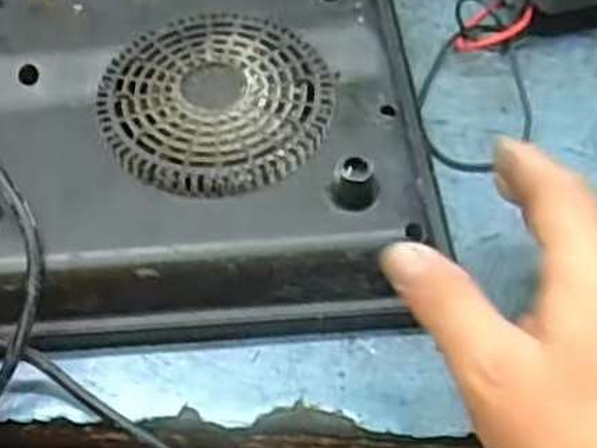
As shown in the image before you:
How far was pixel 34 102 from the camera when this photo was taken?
435 millimetres

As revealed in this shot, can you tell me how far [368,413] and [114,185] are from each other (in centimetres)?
16.3

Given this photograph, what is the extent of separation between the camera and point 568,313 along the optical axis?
31.6 cm

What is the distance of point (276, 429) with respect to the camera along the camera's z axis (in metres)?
0.385

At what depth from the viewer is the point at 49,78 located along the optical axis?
441 mm

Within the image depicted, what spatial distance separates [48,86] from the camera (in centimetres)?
43.9

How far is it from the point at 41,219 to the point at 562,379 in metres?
0.243

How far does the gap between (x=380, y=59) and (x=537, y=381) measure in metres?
0.210

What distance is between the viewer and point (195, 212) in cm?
39.7

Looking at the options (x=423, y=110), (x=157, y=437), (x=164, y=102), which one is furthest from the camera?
(x=423, y=110)

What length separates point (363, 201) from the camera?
40.1cm

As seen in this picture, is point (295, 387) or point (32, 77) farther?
point (32, 77)

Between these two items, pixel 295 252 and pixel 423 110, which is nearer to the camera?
pixel 295 252

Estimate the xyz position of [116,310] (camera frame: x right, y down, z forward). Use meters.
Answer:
(-0.089, 0.042, 0.394)

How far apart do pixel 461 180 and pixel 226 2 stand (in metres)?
0.161

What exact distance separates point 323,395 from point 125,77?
0.630 feet

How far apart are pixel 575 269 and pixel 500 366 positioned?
47 mm

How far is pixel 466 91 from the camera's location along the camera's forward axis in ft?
1.675

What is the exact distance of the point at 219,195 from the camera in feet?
1.319

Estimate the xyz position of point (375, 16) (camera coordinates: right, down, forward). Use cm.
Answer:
(3.8, -11.2, 48.1)

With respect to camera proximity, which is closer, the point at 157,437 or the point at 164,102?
the point at 157,437

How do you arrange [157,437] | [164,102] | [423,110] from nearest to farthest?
[157,437]
[164,102]
[423,110]

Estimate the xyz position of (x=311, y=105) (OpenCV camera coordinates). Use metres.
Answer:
(0.003, -0.058, 0.426)
